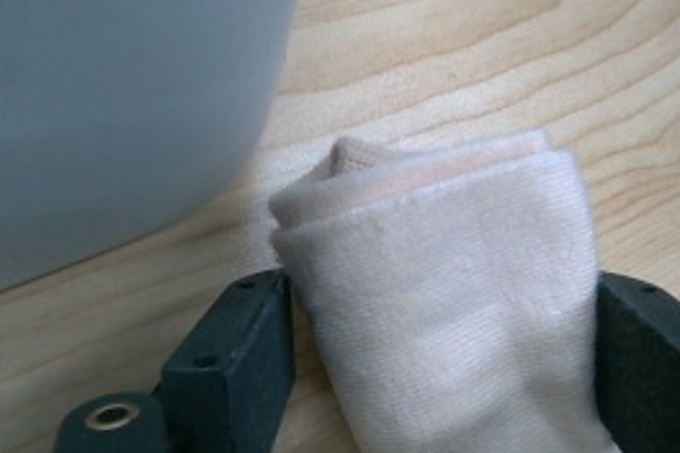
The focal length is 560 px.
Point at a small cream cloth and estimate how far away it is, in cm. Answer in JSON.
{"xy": [434, 243], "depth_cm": 7.7}
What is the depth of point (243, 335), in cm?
7.1
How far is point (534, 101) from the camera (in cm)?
15.7
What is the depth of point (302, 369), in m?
0.112
